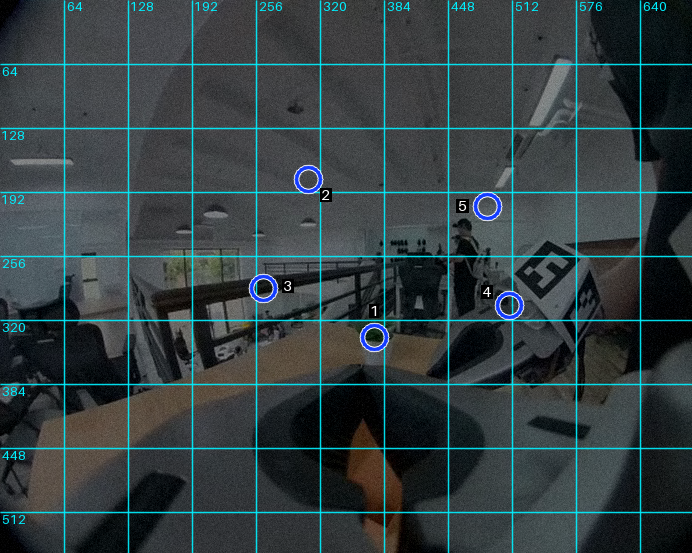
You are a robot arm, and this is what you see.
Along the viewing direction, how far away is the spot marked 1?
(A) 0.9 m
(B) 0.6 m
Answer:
(B)
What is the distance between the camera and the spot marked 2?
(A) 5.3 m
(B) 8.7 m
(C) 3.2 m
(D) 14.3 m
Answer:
(A)
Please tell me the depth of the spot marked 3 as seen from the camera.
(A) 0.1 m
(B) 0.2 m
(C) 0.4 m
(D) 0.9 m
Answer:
(D)
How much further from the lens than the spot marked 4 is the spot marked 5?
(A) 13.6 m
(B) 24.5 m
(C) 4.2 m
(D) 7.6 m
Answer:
(C)
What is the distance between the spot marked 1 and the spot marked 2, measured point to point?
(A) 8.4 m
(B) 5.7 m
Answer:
(B)
